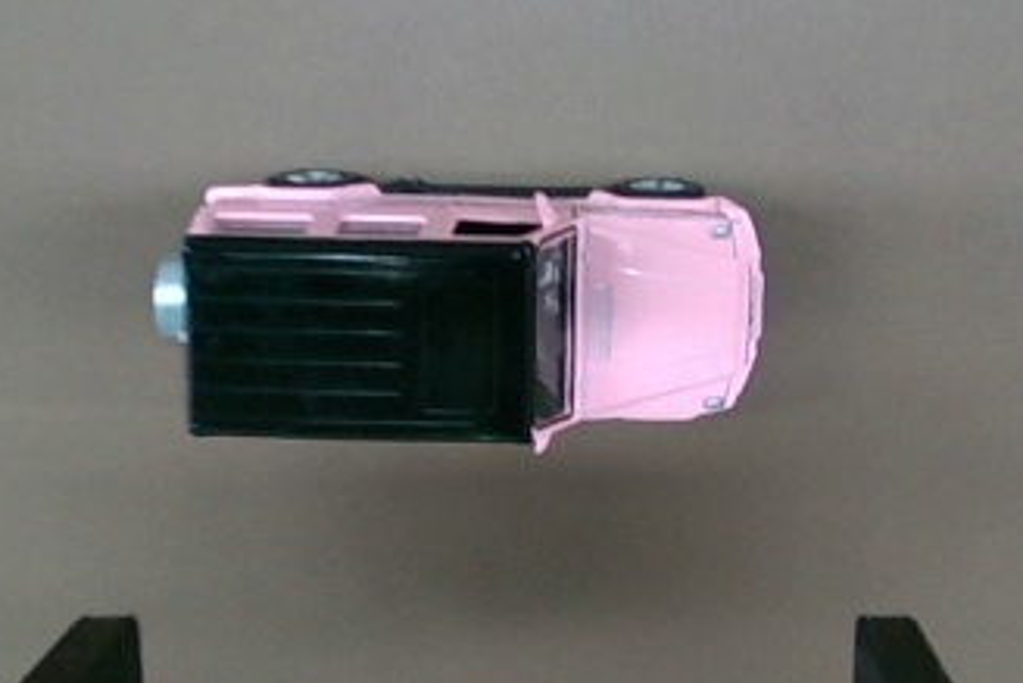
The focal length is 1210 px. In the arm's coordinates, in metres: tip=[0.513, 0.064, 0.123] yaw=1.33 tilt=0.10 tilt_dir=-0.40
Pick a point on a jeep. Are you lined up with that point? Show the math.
Jeep: at (478, 316)
Going straight down, the gripper lands at: (533, 409)
Error right in the image ≈ -0.010 m
Error up in the image ≈ 0.020 m
Image right, in the arm's axes = (cos(yaw), sin(yaw)) = (cos(1.33), sin(1.33)) = (0.238, 0.971)
Image up, in the arm's axes = (-sin(yaw), cos(yaw)) = (-0.971, 0.238)
Move = error right × image right + error up × image up = -0.010 × (0.238, 0.971) + 0.020 × (-0.971, 0.238) = (-0.022, -0.005) m
Goal = tip + move = (0.513, 0.064) + (-0.022, -0.005) = (0.491, 0.059) m
Length of the move = √((-0.022)² + (-0.005)²) = 0.023 m
Lined up (within 0.02 m)? 0.023 ≥ 0.02, so no
